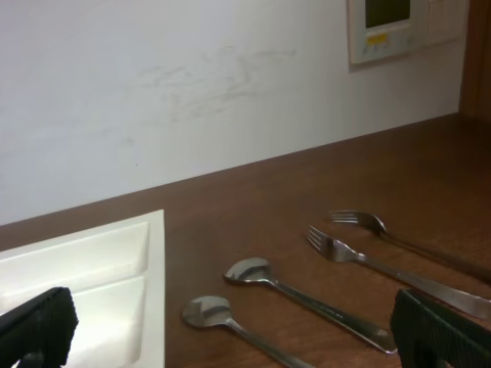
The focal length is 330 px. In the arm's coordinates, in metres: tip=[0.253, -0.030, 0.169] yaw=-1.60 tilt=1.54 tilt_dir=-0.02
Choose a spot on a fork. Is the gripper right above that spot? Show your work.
Fork: pixel (481, 307)
Spot straight below the gripper: below the image
Offset right in the image: about 0.179 m
Offset up in the image: about 0.131 m
Image right, in the arm's axes = (cos(yaw), sin(yaw)) = (cos(-1.60), sin(-1.60)) = (-0.029, -1.000)
Image up, in the arm's axes = (-sin(yaw), cos(yaw)) = (1.000, -0.029)
Move = offset right * image right + offset up * image up = 0.179 * (-0.029, -1.000) + 0.131 * (1.000, -0.029) = (0.126, -0.183) m
Target = tip + move = (0.253, -0.030) + (0.126, -0.183) = (0.379, -0.213) m
Length of the move = sqrt(0.126^2 + (-0.183)^2) = 0.222 m
Lined up (within 0.02 m)? 0.222 >= 0.02, so no
